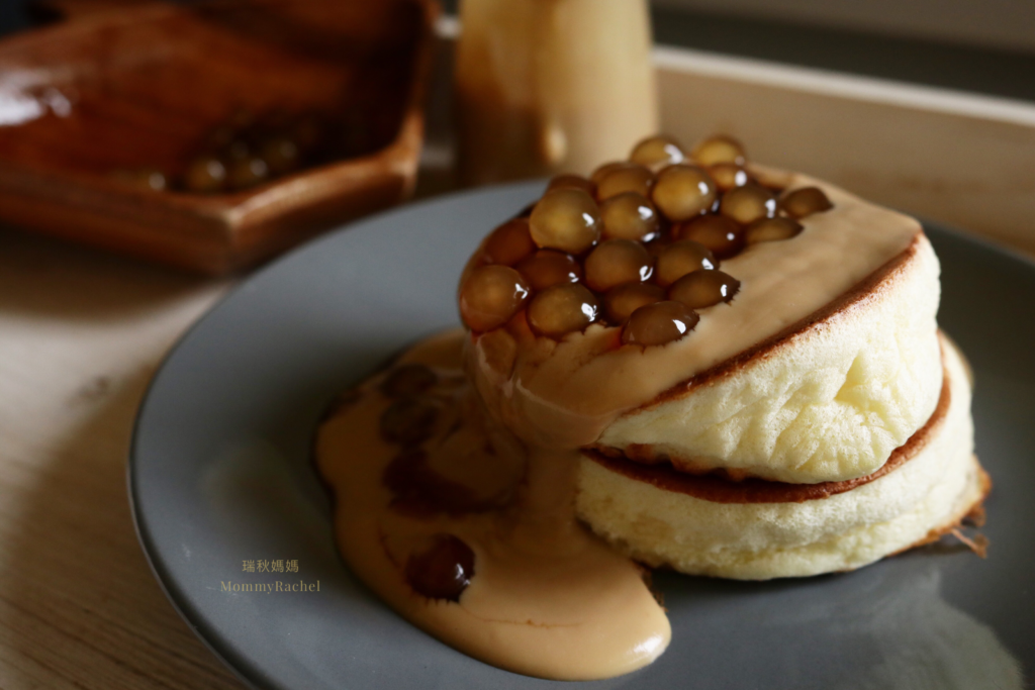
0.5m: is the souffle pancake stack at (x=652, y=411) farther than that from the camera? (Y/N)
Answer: N
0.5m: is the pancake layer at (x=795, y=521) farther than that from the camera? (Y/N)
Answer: N
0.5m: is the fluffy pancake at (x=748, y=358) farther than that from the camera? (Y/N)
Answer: N
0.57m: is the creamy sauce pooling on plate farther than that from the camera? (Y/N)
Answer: N
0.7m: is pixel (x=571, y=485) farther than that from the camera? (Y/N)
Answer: N
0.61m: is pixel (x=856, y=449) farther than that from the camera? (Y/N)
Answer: N
